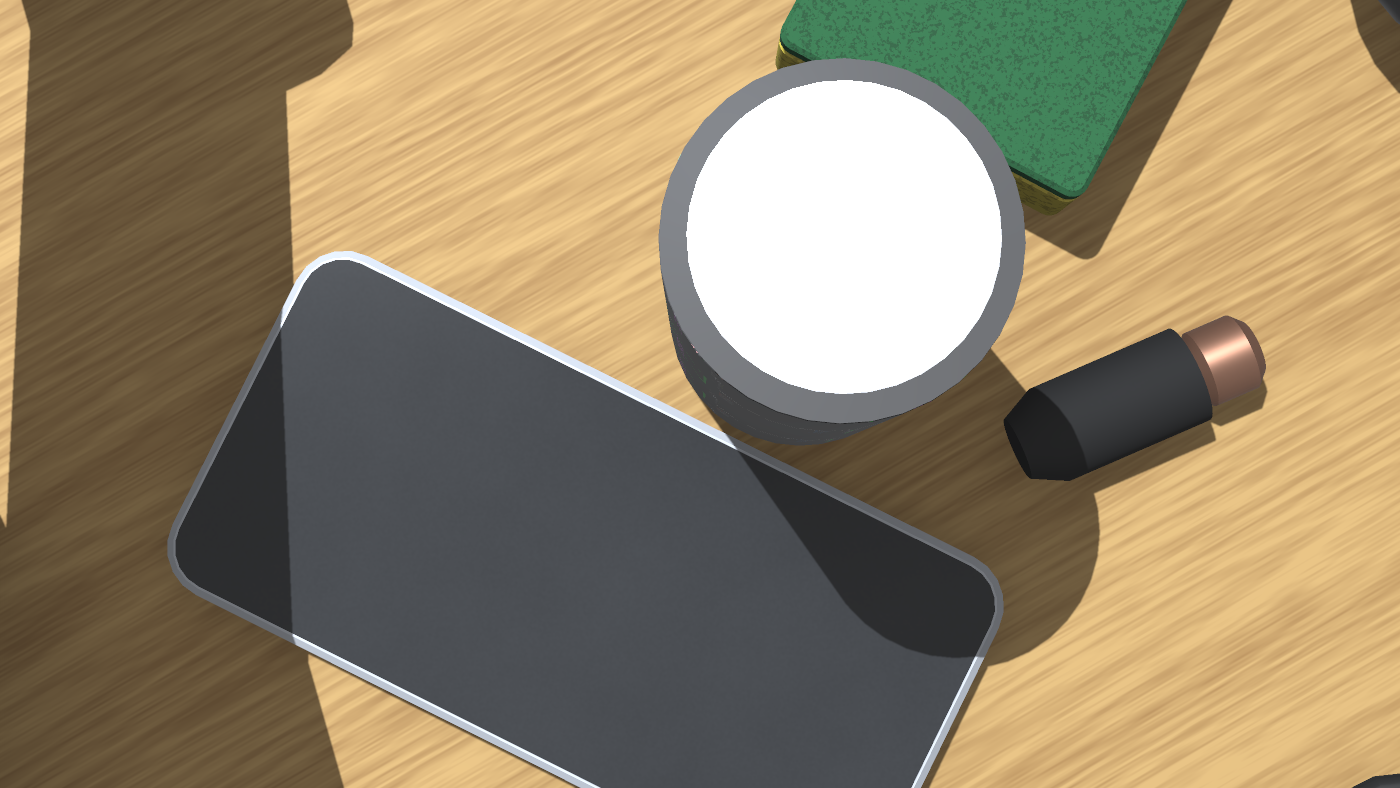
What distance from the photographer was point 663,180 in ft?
1.424

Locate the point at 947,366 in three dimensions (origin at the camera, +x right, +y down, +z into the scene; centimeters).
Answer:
(3.5, -0.4, 29.9)

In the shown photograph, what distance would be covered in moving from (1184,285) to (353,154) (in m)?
0.174

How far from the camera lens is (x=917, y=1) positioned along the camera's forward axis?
40.6 centimetres

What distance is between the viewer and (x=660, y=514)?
42.2cm

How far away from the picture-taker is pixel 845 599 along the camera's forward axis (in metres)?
0.421

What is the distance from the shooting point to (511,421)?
0.423m

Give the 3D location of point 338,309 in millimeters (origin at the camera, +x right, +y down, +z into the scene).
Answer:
(-73, -17, 424)

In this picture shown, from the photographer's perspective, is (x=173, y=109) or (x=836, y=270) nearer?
(x=836, y=270)

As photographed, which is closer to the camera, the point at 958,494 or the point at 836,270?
the point at 836,270

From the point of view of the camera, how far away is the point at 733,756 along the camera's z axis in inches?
16.53

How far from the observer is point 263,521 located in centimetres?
42.2

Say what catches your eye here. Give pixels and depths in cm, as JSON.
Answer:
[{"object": "phone", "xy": [570, 556], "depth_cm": 42.2}]

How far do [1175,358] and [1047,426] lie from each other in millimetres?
29

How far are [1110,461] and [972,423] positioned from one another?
30 mm

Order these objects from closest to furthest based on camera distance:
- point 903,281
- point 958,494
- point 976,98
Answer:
point 903,281, point 976,98, point 958,494

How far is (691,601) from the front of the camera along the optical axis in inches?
16.59

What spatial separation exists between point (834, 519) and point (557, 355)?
65 mm
